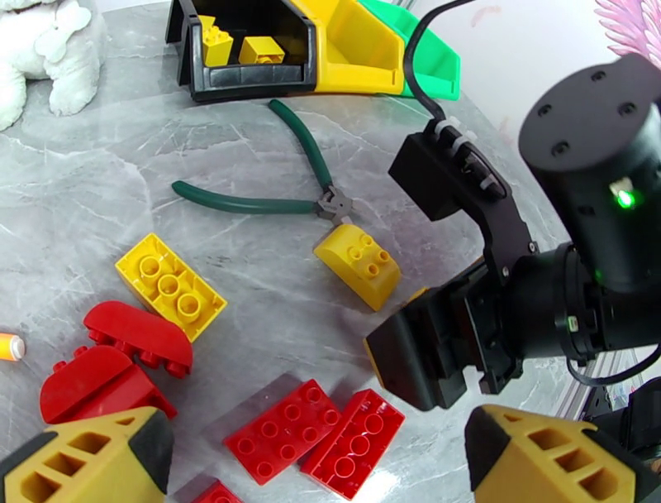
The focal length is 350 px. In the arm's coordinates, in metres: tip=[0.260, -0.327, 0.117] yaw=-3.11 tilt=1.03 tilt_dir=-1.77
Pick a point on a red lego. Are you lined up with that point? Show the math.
Red lego: pixel (294, 425)
Going straight down, the gripper lands at: (263, 431)
Gap right in the picture ≈ 0.018 m
Gap up in the picture ≈ 0.004 m
Picture right, in the arm's axes = (cos(yaw), sin(yaw)) = (cos(-3.11), sin(-3.11)) = (-1.000, -0.032)
Picture up, in the arm's axes = (-sin(yaw), cos(yaw)) = (0.032, -1.000)
Move = gap right × picture right + gap up × picture up = 0.018 × (-1.000, -0.032) + 0.004 × (0.032, -1.000) = (-0.018, -0.005) m
Target = tip + move = (0.260, -0.327) + (-0.018, -0.005) = (0.242, -0.332) m
Length of the move = √((-0.018)² + (-0.005)²) = 0.019 m
Lined up (within 0.02 m)? 0.019 < 0.02, so yes
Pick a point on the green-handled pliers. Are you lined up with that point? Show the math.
Green-handled pliers: pixel (334, 207)
Going straight down, the gripper lands at: (263, 431)
Gap right in the picture ≈ 0.046 m
Gap up in the picture ≈ 0.163 m
Picture right, in the arm's axes = (cos(yaw), sin(yaw)) = (cos(-3.11), sin(-3.11)) = (-1.000, -0.032)
Picture up, in the arm's axes = (-sin(yaw), cos(yaw)) = (0.032, -1.000)
Move = gap right × picture right + gap up × picture up = 0.046 × (-1.000, -0.032) + 0.163 × (0.032, -1.000) = (-0.041, -0.164) m
Target = tip + move = (0.260, -0.327) + (-0.041, -0.164) = (0.219, -0.491) m
Length of the move = √((-0.041)² + (-0.164)²) = 0.169 m
Lined up (within 0.02 m)? 0.169 ≥ 0.02, so no
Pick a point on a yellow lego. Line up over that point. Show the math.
Yellow lego: pixel (166, 285)
Going straight down, the gripper lands at: (263, 431)
Gap right in the picture ≈ -0.061 m
Gap up in the picture ≈ 0.076 m
Picture right, in the arm's axes = (cos(yaw), sin(yaw)) = (cos(-3.11), sin(-3.11)) = (-1.000, -0.032)
Picture up, in the arm's axes = (-sin(yaw), cos(yaw)) = (0.032, -1.000)
Move = gap right × picture right + gap up × picture up = -0.061 × (-1.000, -0.032) + 0.076 × (0.032, -1.000) = (0.063, -0.074) m
Target = tip + move = (0.260, -0.327) + (0.063, -0.074) = (0.323, -0.401) m
Length of the move = √(0.063² + (-0.074)²) = 0.097 m
Already lined up (within 0.02 m)? 0.097 ≥ 0.02, so no
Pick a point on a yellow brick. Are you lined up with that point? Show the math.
Yellow brick: pixel (258, 50)
Going straight down, the gripper lands at: (263, 431)
Gap right in the picture ≈ -0.042 m
Gap up in the picture ≈ 0.321 m
Picture right, in the arm's axes = (cos(yaw), sin(yaw)) = (cos(-3.11), sin(-3.11)) = (-1.000, -0.032)
Picture up, in the arm's axes = (-sin(yaw), cos(yaw)) = (0.032, -1.000)
Move = gap right × picture right + gap up × picture up = -0.042 × (-1.000, -0.032) + 0.321 × (0.032, -1.000) = (0.052, -0.320) m
Target = tip + move = (0.260, -0.327) + (0.052, -0.320) = (0.312, -0.647) m
Length of the move = √(0.052² + (-0.320)²) = 0.324 m
Lined up (within 0.02 m)? 0.324 ≥ 0.02, so no
